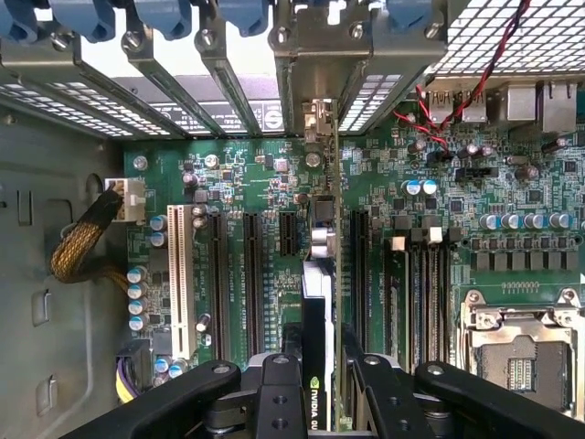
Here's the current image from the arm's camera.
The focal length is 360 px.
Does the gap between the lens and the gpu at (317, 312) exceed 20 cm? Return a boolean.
false
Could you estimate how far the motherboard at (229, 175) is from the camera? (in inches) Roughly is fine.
about 8 in
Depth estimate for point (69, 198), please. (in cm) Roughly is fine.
about 17 cm
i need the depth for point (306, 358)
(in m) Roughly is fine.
about 0.14 m
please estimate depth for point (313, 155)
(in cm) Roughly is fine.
about 20 cm
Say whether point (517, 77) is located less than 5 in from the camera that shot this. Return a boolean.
false
